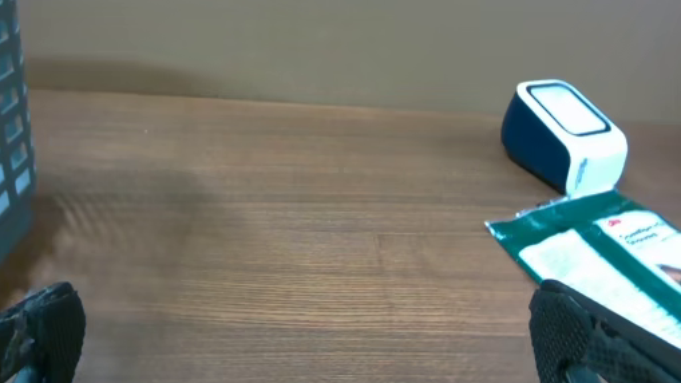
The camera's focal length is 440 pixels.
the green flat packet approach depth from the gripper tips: 19.4 centimeters
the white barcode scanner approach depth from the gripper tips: 33.6 centimeters
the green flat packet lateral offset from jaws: right: 25.0 centimeters
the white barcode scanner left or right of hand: right
